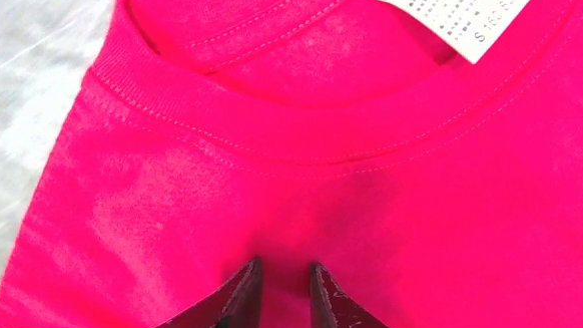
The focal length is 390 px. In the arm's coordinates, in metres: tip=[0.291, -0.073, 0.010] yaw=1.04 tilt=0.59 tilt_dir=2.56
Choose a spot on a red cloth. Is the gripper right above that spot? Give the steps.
Red cloth: at (286, 122)
Spot straight below the gripper: (284, 265)
Offset right in the picture ~ 0.001 m
Offset up in the picture ~ 0.054 m
Picture right, in the arm's axes = (cos(yaw), sin(yaw)) = (cos(1.04), sin(1.04)) = (0.506, 0.862)
Picture up, in the arm's axes = (-sin(yaw), cos(yaw)) = (-0.862, 0.506)
Move = offset right * picture right + offset up * picture up = 0.001 * (0.506, 0.862) + 0.054 * (-0.862, 0.506) = (-0.046, 0.028) m
Goal = tip + move = (0.291, -0.073) + (-0.046, 0.028) = (0.245, -0.045) m
Length of the move = sqrt((-0.046)**2 + 0.028**2) = 0.054 m
Lined up (within 0.02 m)? 0.054 >= 0.02, so no
